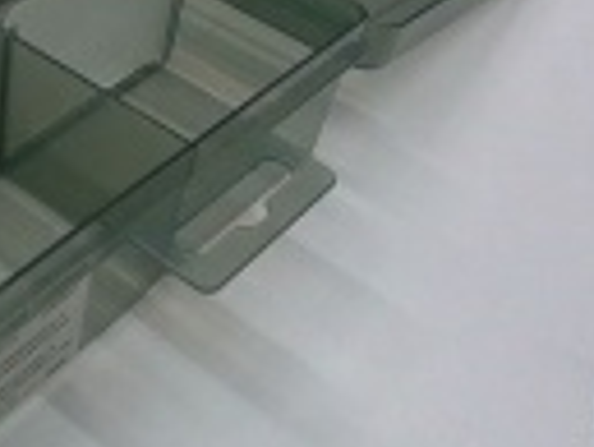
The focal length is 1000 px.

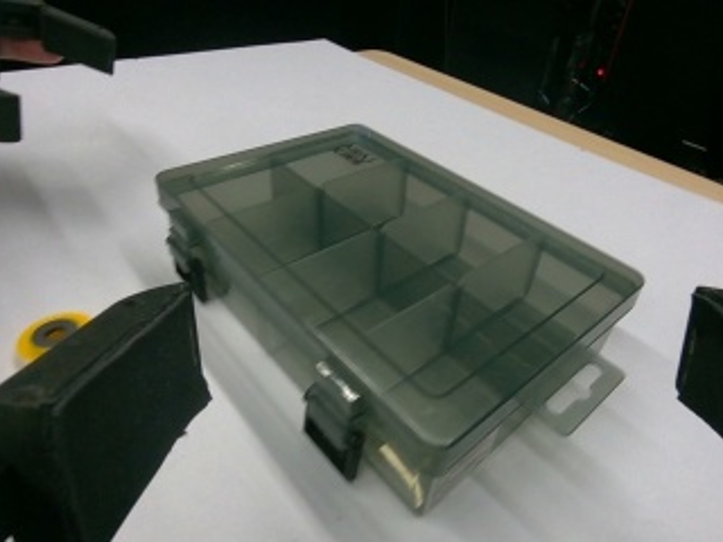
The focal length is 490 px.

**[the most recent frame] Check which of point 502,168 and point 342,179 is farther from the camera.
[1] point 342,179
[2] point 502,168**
[2]

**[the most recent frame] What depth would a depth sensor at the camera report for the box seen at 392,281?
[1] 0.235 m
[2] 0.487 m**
[1]

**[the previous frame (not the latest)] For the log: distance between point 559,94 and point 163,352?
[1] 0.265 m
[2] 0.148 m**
[2]

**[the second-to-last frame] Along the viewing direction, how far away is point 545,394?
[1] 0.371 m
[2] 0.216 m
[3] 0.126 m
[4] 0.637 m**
[2]

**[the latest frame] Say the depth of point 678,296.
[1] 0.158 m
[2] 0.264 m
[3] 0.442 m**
[2]

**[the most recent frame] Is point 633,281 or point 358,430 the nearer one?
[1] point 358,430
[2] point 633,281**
[1]

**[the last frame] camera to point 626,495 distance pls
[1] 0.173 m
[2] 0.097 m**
[1]

